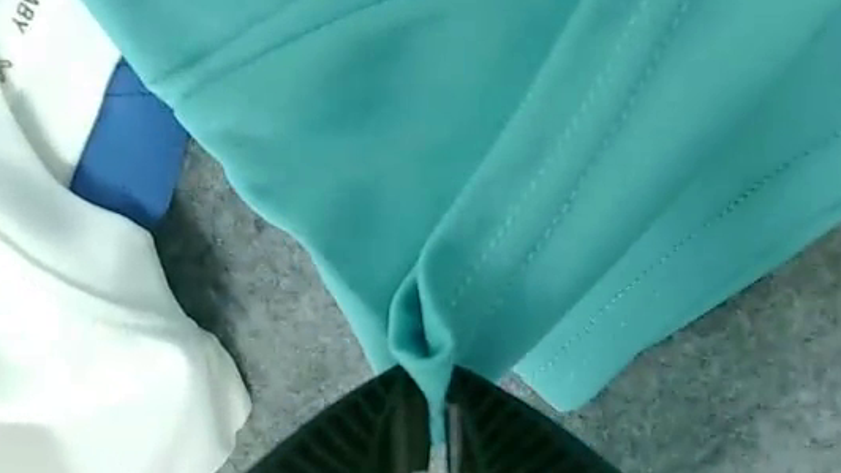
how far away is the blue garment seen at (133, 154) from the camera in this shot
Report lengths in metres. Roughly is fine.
0.16 m
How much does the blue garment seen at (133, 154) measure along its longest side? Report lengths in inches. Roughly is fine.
1 in
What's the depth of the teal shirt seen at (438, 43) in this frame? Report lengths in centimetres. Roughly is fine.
15 cm
